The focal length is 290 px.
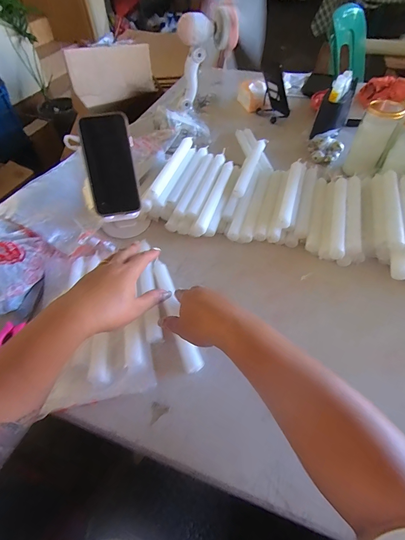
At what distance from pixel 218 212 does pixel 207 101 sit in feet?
1.985

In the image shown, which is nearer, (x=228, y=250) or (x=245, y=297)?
(x=245, y=297)

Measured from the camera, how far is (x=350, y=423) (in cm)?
24.5

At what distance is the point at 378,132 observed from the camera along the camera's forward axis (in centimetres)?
58.5

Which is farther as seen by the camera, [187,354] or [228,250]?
[228,250]

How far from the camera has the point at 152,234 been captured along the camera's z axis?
1.857 ft

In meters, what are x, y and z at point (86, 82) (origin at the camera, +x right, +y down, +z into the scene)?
(-0.406, -0.654, 1.004)

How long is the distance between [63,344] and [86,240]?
0.251m

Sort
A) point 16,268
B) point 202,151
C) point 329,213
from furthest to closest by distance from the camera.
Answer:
point 202,151, point 329,213, point 16,268

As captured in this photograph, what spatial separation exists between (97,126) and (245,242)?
0.311 m

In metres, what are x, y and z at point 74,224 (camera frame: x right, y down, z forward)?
(-0.227, -0.081, 0.508)

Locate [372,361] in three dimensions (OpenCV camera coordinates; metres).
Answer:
(0.236, 0.127, 0.400)

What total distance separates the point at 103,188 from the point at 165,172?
5.38 inches

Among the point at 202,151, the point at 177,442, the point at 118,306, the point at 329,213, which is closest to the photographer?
the point at 118,306

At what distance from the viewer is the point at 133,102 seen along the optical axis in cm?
95.2

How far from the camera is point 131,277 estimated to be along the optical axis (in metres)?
0.328

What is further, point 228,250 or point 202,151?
point 202,151

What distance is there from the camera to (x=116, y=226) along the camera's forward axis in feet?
1.838

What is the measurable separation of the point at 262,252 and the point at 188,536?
1.470 ft

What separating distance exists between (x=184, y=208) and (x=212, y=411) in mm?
334

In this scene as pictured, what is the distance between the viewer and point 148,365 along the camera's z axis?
392 mm

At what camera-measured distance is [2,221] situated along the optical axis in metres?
0.470

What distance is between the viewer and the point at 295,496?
313mm
